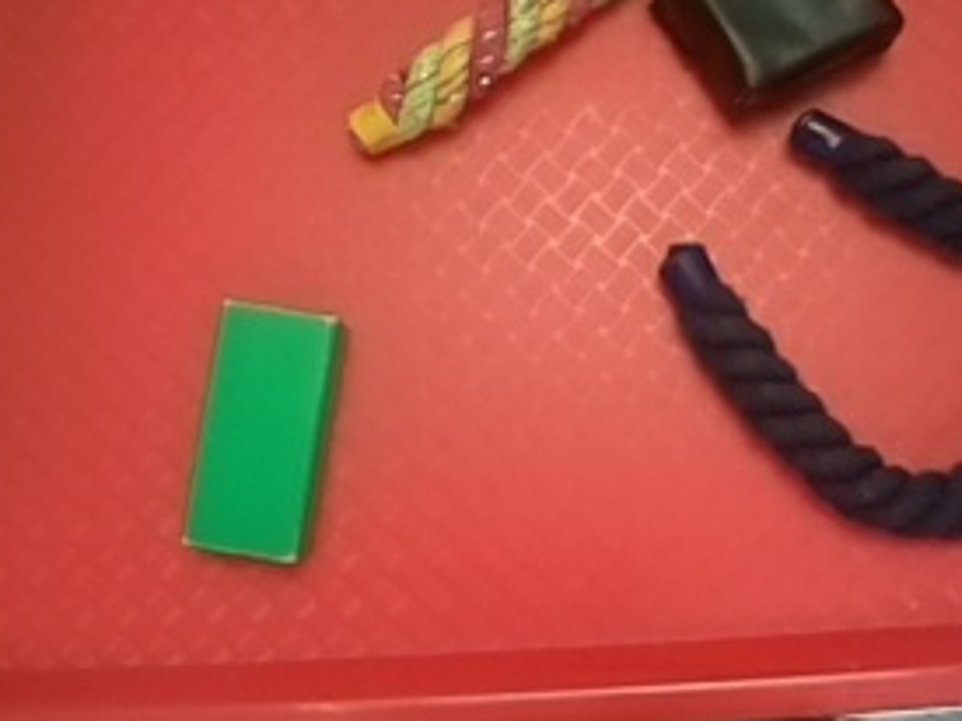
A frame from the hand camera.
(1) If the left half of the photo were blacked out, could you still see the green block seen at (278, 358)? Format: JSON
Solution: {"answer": "no"}
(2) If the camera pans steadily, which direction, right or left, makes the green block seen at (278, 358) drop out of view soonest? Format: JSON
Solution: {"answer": "right"}
